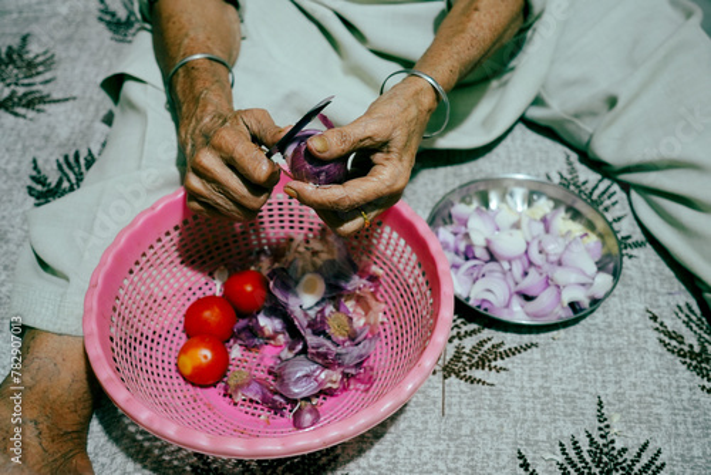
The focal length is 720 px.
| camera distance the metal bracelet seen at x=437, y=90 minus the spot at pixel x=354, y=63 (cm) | -11 |
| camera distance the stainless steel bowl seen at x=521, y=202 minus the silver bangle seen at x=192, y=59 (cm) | 13 |
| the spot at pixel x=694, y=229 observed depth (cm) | 73 |
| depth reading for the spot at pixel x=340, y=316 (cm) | 66 |
